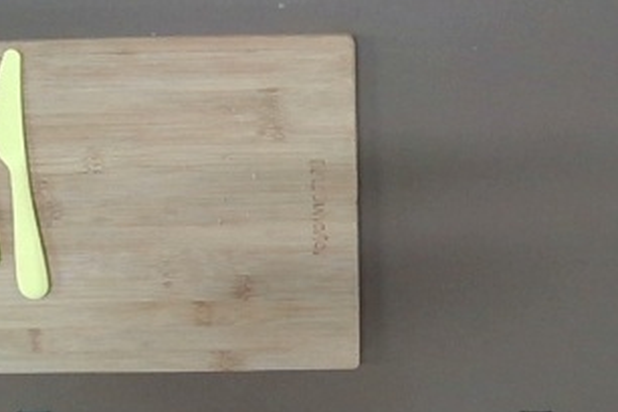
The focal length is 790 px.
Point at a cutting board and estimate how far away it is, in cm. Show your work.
Location: (150, 207)
Endpoints: (107, 38), (113, 371)
Apparent size = sqrt((113 - 107)^2 + (371 - 38)^2) = 333 px
Actual size ≈ 23.8 cm
Depth = focal length * actual size / apparent size = 790 * 23.8 / 333 = 56.5 cm
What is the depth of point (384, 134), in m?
0.54
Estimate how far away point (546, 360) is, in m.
0.57
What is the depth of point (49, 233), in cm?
54.2
